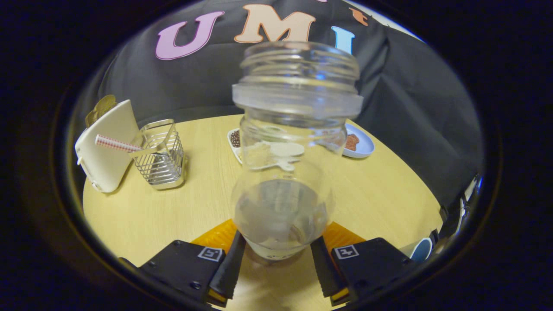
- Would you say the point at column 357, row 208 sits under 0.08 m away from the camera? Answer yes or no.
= No.
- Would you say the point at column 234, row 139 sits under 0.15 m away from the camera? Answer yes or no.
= No.
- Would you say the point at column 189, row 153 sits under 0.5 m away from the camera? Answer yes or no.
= Yes.
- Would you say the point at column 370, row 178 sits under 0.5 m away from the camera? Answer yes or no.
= Yes.
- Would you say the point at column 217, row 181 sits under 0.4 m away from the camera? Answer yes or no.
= Yes.
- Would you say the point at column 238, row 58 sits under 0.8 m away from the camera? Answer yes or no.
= Yes.
